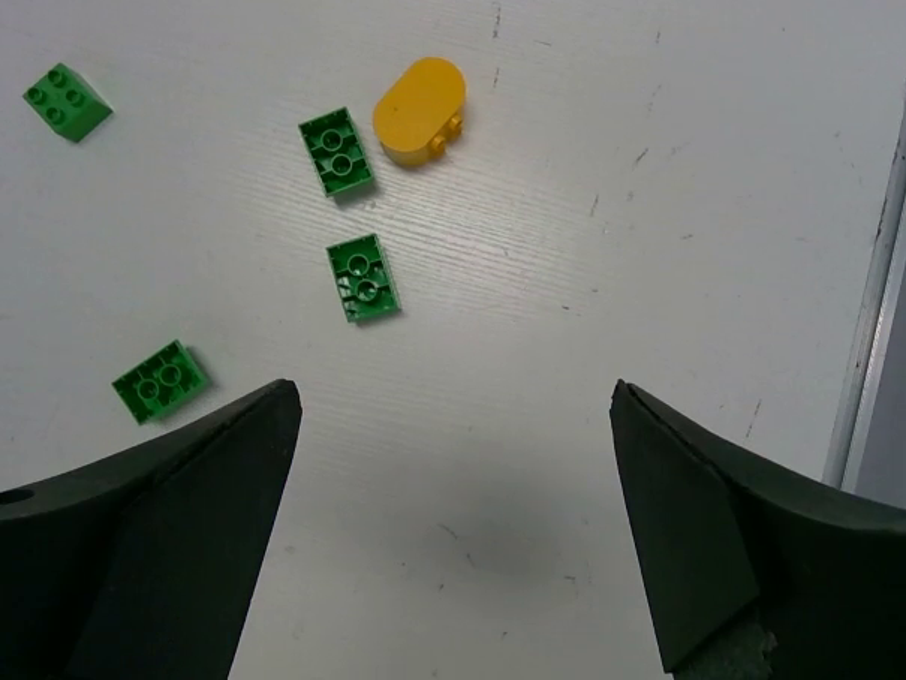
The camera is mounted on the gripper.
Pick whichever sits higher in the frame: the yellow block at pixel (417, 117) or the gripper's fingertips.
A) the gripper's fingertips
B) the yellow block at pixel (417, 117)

B) the yellow block at pixel (417, 117)

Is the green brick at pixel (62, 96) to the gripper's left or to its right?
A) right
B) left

B) left

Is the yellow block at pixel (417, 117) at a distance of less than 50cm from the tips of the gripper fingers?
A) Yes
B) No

A) Yes

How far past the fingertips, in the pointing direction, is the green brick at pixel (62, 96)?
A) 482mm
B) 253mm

B) 253mm

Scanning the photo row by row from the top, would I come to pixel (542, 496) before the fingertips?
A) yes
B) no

B) no

